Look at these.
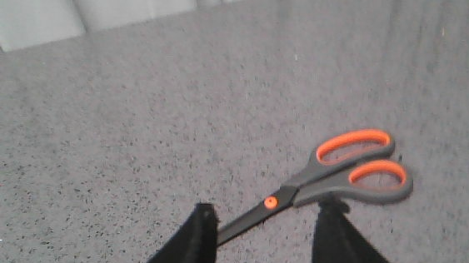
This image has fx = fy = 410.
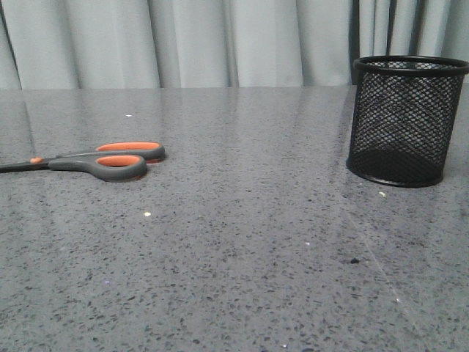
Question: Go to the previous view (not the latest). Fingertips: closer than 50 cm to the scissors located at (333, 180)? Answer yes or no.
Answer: Yes.

